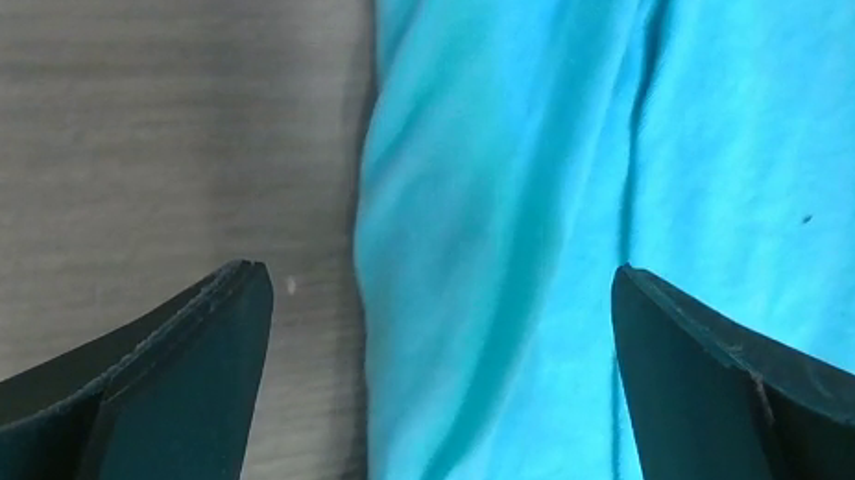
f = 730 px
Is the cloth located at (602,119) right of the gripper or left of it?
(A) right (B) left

A

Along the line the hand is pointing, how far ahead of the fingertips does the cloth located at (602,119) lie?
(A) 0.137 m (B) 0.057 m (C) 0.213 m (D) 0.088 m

B

